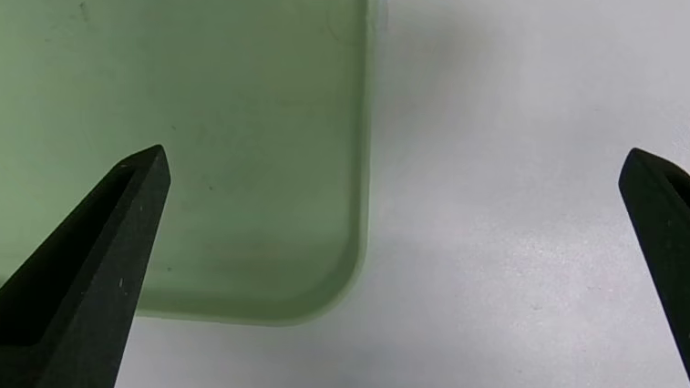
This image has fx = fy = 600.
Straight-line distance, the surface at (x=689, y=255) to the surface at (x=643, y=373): 6.1 inches.
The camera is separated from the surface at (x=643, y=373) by 9.1 inches.
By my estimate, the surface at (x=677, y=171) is 4.5 inches from the camera.
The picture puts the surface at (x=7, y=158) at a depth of 9.2 inches.
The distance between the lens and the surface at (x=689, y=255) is 4.0 inches.
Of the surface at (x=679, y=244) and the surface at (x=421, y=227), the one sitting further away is the surface at (x=421, y=227).
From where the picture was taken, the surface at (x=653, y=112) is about 8.6 inches away.
